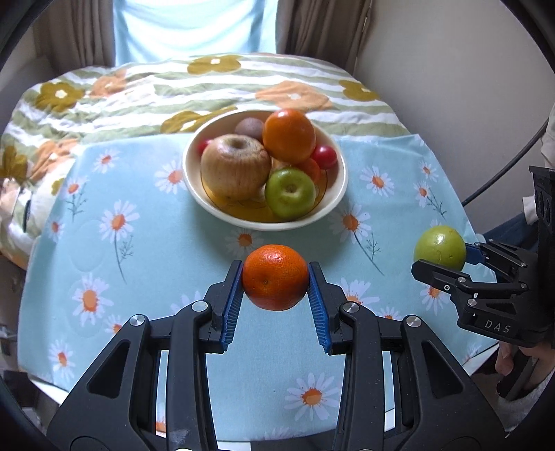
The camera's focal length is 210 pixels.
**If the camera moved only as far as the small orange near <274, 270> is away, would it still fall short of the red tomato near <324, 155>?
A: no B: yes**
B

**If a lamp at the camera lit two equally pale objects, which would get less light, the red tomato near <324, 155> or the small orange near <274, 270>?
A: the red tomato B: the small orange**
A

